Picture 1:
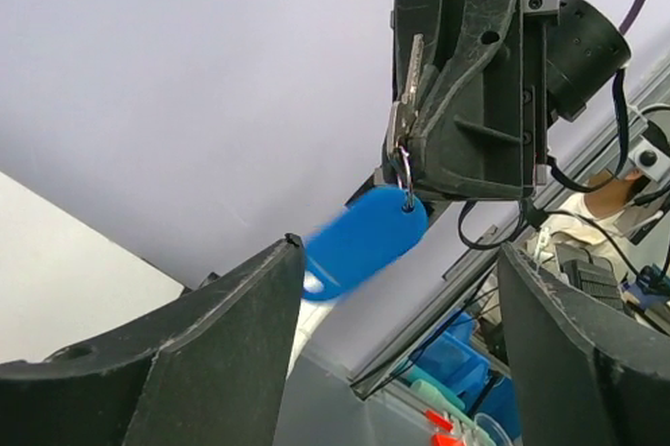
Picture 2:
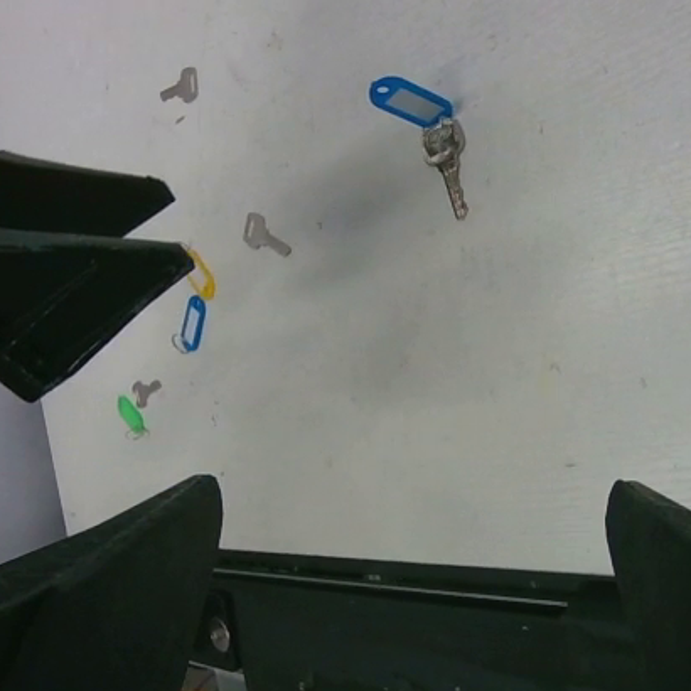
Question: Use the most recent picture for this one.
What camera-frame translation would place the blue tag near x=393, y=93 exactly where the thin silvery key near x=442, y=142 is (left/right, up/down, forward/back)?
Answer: Right: 2.5 centimeters; down: 1.4 centimeters; forward: 2.7 centimeters.

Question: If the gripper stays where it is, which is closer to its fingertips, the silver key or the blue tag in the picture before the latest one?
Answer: The blue tag.

